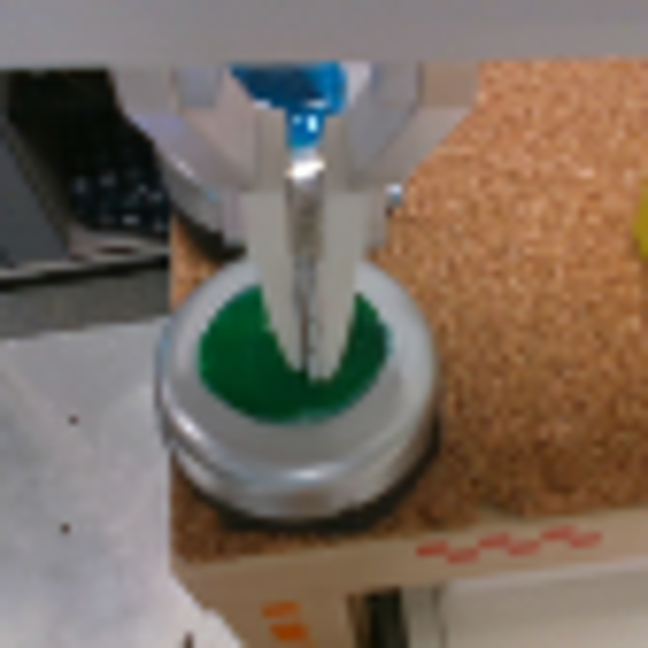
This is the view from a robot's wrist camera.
Does the camera see the surface at (x=613, y=582) at a greater distance than the green disc at (x=358, y=374)?
[1] No
[2] Yes
2

what depth is the surface at (x=304, y=428) at
[1] 3.9 cm
[2] 37.2 cm
[3] 8.2 cm
[4] 17.5 cm
4

Could you estimate how far the surface at (x=104, y=528) is from the camera?
[1] 91.3 cm
[2] 64.2 cm
2

Does the surface at (x=628, y=81) or the surface at (x=50, y=73) sit farther from the camera?
[1] the surface at (x=628, y=81)
[2] the surface at (x=50, y=73)
2

In this picture, how far from the camera is the surface at (x=520, y=196)?
[1] 11.6 cm
[2] 25.1 cm
2

Say the depth of the surface at (x=543, y=135).
[1] 43.7 cm
[2] 119.5 cm
[3] 72.2 cm
[4] 26.4 cm
4

Quick check: how far is the surface at (x=50, y=73) from the green disc at (x=358, y=374)?
[1] 155.9 cm
[2] 609.2 cm
[3] 308.2 cm
[4] 78.9 cm
1

Please compute the straight-line distance between the surface at (x=520, y=196) and the surface at (x=613, y=582).
[1] 14.5 cm
[2] 7.1 cm
[3] 1.7 cm
[4] 3.5 cm
1

